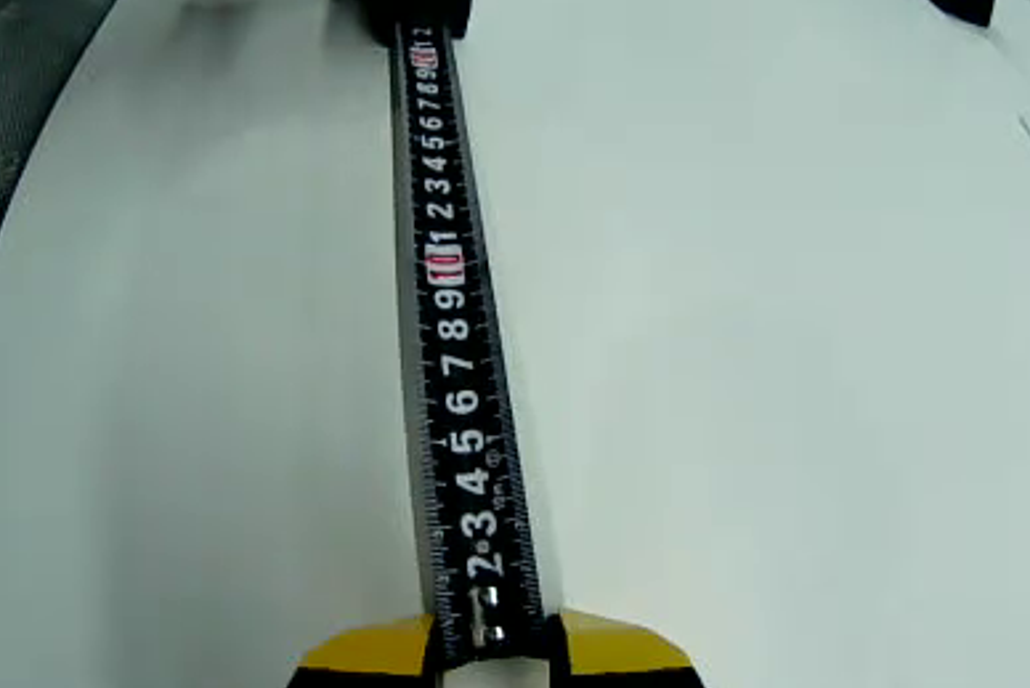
The real-world width of the tape measure seen at x=465, y=463 is close to 2.5 centimetres.
The estimated depth of the tape measure seen at x=465, y=463 from the camera is 12.6 centimetres.
